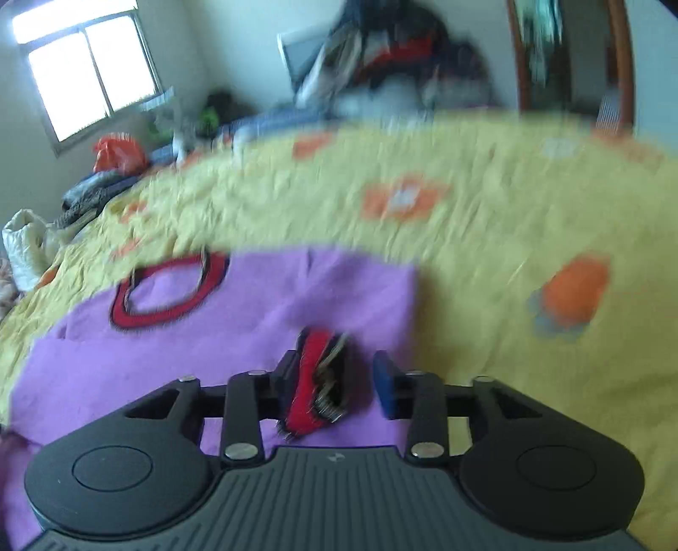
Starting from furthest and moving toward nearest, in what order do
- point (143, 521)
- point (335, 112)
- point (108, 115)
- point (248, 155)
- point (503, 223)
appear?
point (108, 115), point (335, 112), point (248, 155), point (503, 223), point (143, 521)

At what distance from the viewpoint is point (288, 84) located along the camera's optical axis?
2.23m

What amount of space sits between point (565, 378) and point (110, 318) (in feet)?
1.38

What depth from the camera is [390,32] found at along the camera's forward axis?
1306 millimetres

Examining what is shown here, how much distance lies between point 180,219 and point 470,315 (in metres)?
0.45

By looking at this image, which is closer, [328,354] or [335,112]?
[328,354]

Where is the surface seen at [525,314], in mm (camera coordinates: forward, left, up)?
(179, -122, -19)

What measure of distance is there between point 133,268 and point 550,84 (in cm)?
402.8

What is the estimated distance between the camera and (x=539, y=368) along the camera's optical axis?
14.9 centimetres

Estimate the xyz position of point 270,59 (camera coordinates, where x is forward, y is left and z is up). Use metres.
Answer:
(2.109, 0.563, 1.874)

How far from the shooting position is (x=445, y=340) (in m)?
0.18

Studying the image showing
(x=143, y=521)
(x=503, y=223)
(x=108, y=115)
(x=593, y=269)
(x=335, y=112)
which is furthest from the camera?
(x=108, y=115)

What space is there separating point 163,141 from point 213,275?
223.9 centimetres

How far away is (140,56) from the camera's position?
170.1 cm

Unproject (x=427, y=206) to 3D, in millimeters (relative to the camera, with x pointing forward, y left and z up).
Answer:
(300, -90, 78)

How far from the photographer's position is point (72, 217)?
0.77 meters

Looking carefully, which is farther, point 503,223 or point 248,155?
point 248,155

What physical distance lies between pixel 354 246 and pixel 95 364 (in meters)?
0.29

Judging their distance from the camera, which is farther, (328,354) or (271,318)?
(271,318)

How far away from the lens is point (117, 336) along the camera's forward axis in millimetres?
271

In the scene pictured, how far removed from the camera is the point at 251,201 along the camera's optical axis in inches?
16.73

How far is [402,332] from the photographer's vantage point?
7.35 inches

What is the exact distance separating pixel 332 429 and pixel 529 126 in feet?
1.79
